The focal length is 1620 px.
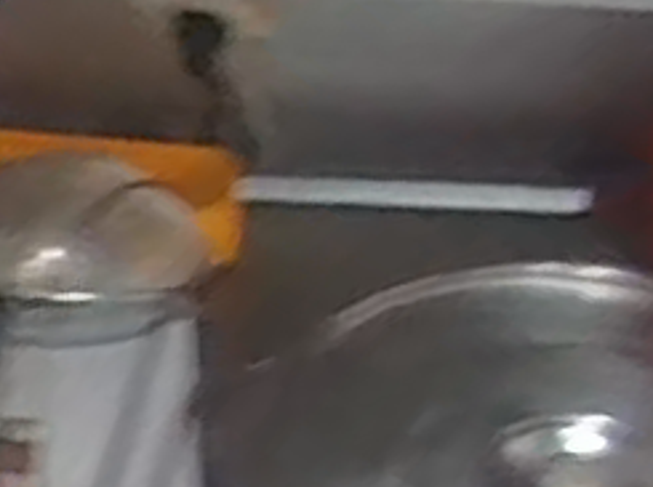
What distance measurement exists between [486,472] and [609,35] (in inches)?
10.53

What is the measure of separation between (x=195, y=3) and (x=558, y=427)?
13.06 inches

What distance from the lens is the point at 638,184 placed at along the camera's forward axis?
1130 millimetres

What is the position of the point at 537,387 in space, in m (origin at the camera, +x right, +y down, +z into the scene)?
(0.128, 0.087, 0.988)

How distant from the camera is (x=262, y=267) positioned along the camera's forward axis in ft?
3.799

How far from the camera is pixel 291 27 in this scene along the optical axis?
1.013 meters

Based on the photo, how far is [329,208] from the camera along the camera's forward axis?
1.132 metres

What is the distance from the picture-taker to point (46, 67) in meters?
1.078

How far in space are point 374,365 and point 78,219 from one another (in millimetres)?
203

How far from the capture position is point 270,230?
114.0 cm

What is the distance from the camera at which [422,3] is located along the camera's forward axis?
3.106 ft

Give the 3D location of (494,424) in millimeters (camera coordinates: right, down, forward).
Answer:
(100, 108, 969)

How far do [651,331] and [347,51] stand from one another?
26.6cm

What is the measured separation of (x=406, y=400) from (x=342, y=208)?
0.650 ft

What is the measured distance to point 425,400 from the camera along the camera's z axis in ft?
3.205

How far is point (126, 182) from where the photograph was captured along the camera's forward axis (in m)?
1.009

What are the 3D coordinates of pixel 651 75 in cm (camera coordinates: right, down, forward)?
(20.4, -10.5, 104.0)
